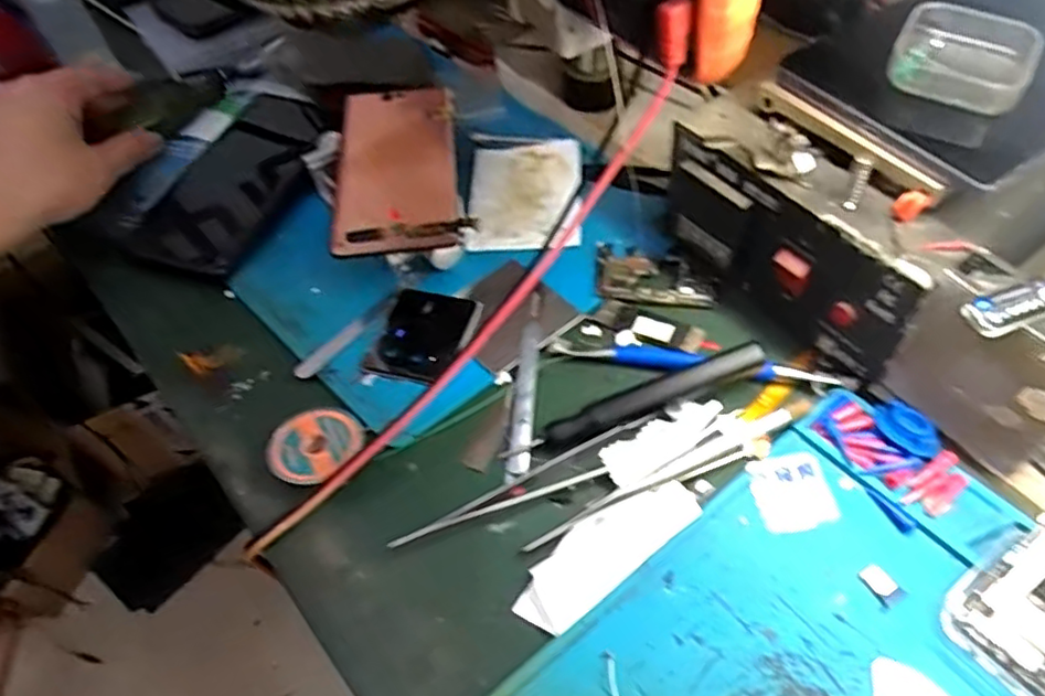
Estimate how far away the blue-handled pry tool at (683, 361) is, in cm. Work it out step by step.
Opposite edges: (549, 345), (854, 383)
Actual span parallel to the image plane: about 17.1 cm
Span in the image = sqrt((854 - 549)^2 + (383 - 345)^2) = 307 px
Focal length: about 690 px
Depth = focal length * actual span / span in the image = 690 * 17.1 / 307 = 38.4 cm
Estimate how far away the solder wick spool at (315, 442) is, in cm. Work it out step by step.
Opposite edges: (276, 477), (348, 412)
Actual span parallel to the image plane: about 5.0 cm
Span in the image = sqrt((348 - 276)^2 + (477 - 412)^2) = 97 px
Depth = focal length * actual span / span in the image = 690 * 5.0 / 97 = 35.6 cm
